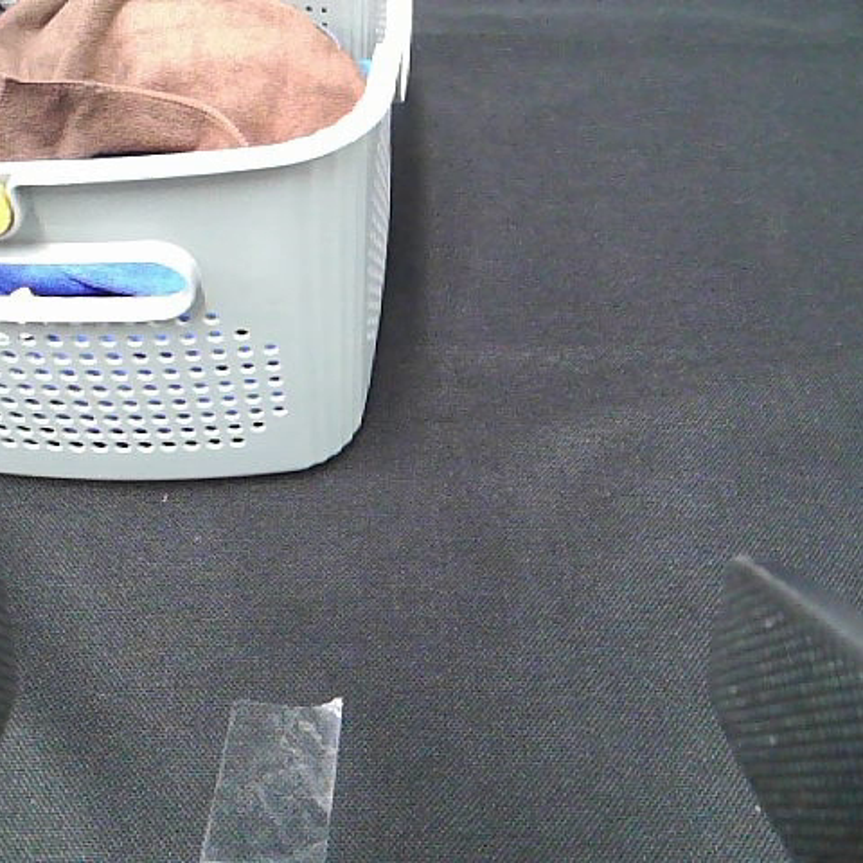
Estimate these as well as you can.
The brown towel near (142, 72): how far in front of the fingers, along the direction the hand points? Use a full sentence.
The along-axis distance from the fingertips to the brown towel near (142, 72) works out to 0.389m.
What side-to-side motion aligns the claw with the brown towel near (142, 72)? Use a full sentence.
The horizontal offset in the image from the tool tip to the brown towel near (142, 72) is 0.108m to the left.
How big a vertical shift, in the gripper's own frame, aims the gripper at the brown towel near (142, 72)? Use a full sentence.
The gripper-frame vertical offset from the gripper line to the brown towel near (142, 72) comes out to 0.063m up.
Side of the blue cloth near (88, 277) with respect to the end effector: left or right? Use a full sentence.
For alignment with the blue cloth near (88, 277), the direction of travel is left.
Is the grey perforated basket near (151, 389) on the gripper's right or left side? Use a full sentence.
With respect to the fingers, the grey perforated basket near (151, 389) is located on the left.
How far does the hand have to reach forward to get level with the blue cloth near (88, 277)? Use a full sentence.
The gripper's remaining advance to be level with the blue cloth near (88, 277) is 0.275m.
